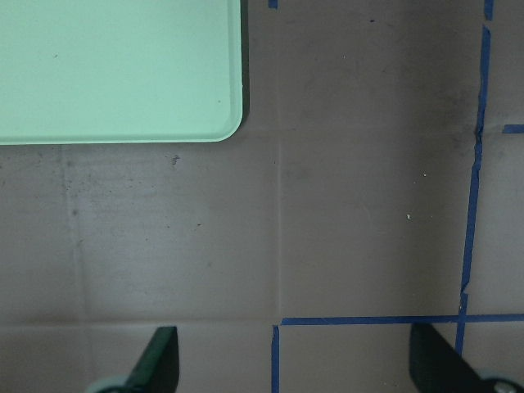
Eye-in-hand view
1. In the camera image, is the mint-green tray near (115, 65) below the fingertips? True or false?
False.
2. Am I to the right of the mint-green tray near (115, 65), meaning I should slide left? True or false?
True.
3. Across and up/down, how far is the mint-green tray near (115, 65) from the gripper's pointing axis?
17.9cm to the left, then 17.9cm up.
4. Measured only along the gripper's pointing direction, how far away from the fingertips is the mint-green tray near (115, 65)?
27.9cm.
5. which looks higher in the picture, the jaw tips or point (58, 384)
The jaw tips.
